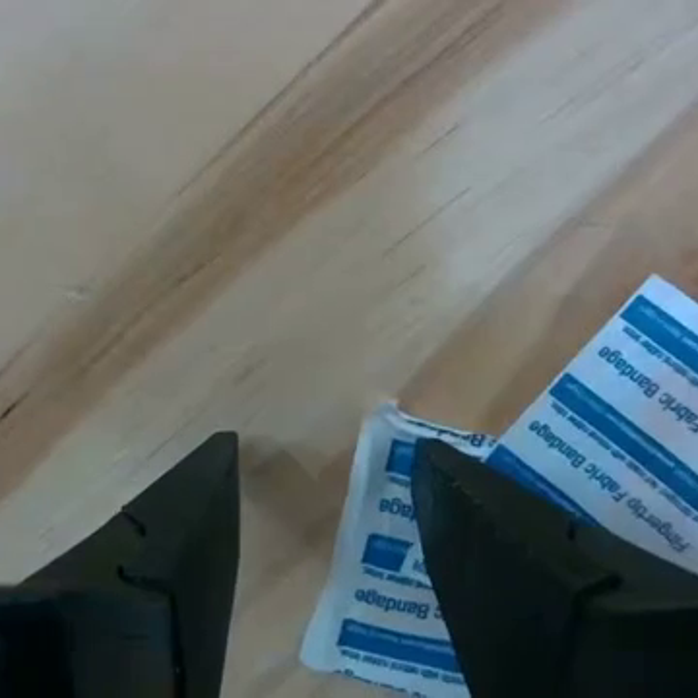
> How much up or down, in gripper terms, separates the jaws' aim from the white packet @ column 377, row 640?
0.030 m down.
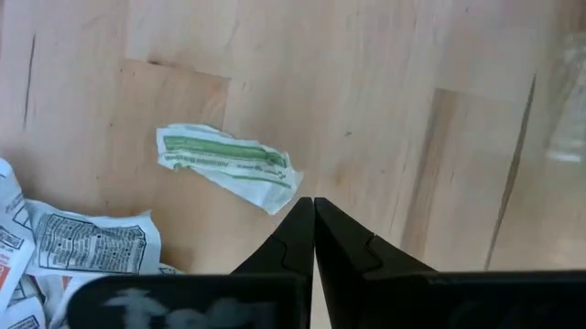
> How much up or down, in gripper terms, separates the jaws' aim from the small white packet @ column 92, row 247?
0.018 m down.
